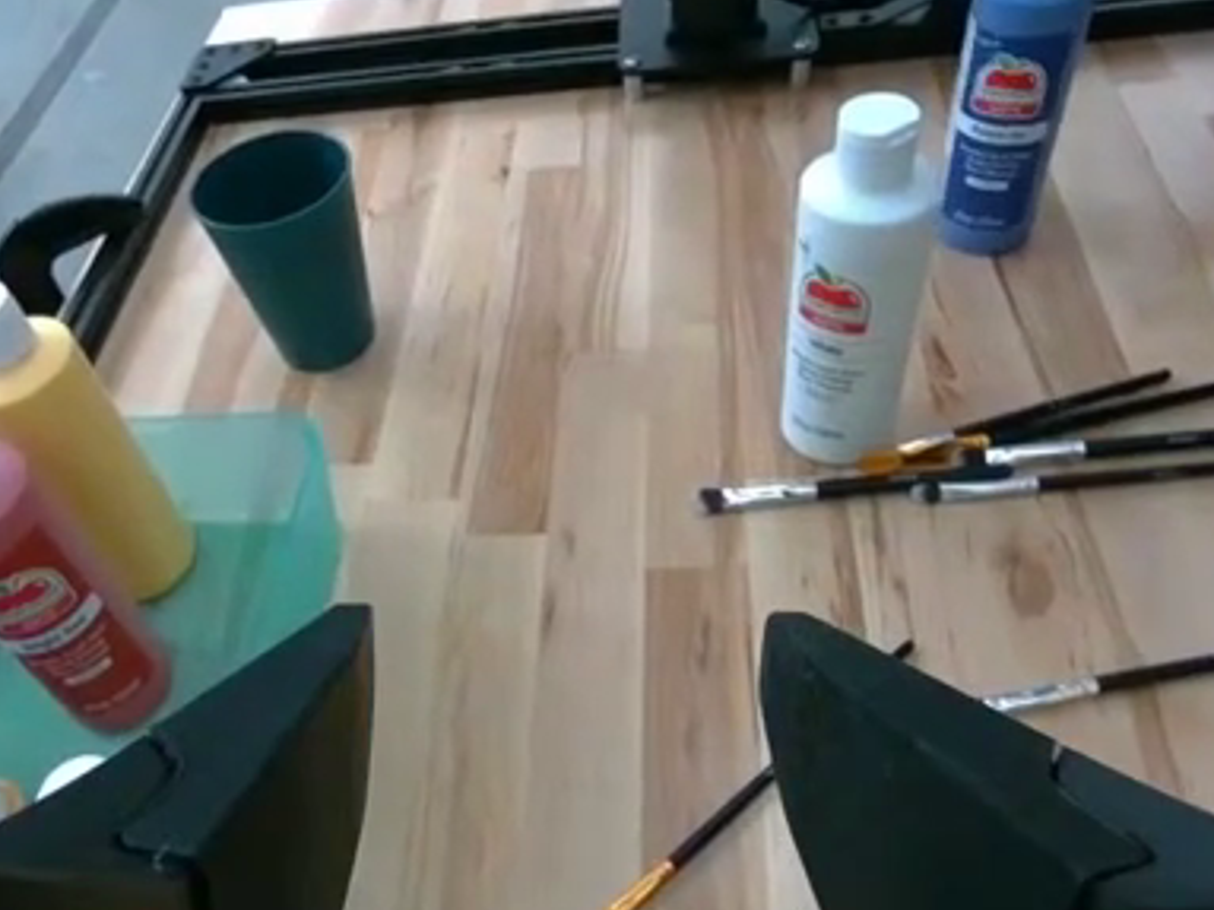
Let's figure out how wide the dark cup at 274,188 is. (Unit: mm) 65 millimeters
Guess the length of the dark cup at 274,188. (Unit: mm) 119 millimeters
